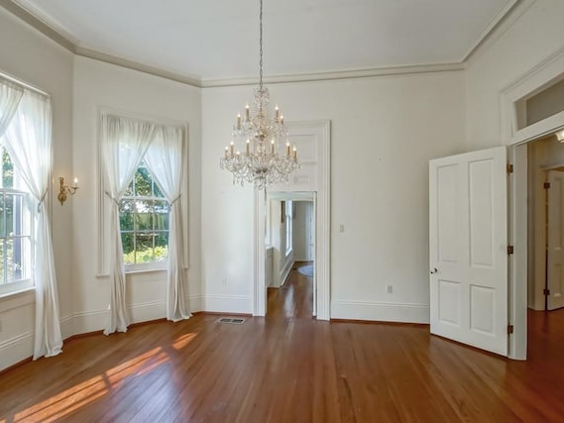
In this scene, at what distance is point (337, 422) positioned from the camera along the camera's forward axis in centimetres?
204

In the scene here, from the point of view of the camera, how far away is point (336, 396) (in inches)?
92.7

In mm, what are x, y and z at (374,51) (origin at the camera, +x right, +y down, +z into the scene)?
(1189, -2082, 3659)

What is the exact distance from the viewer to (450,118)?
3.97 metres

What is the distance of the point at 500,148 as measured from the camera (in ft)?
10.1

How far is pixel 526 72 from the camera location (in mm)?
2788

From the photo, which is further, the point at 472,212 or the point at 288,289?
the point at 288,289

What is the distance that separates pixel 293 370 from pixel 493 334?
2233 millimetres

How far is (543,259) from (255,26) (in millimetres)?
5509

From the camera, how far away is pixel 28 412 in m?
2.14

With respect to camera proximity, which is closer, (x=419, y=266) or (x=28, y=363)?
(x=28, y=363)

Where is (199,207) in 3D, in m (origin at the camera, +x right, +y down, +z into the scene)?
(-1.30, -0.06, 4.36)

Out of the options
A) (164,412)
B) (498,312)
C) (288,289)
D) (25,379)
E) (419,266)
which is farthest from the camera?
(288,289)

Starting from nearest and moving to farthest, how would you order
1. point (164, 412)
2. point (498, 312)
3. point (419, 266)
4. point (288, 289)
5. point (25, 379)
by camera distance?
point (164, 412), point (25, 379), point (498, 312), point (419, 266), point (288, 289)

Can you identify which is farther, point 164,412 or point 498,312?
point 498,312

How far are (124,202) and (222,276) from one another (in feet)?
5.85

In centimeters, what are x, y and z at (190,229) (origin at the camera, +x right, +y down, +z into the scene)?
(-140, 27, 426)

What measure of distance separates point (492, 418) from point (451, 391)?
343mm

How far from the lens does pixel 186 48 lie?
356 centimetres

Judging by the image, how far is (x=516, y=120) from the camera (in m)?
3.04

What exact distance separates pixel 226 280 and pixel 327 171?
228 cm

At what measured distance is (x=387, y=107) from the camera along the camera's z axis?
13.3 feet

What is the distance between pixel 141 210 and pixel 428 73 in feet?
14.9
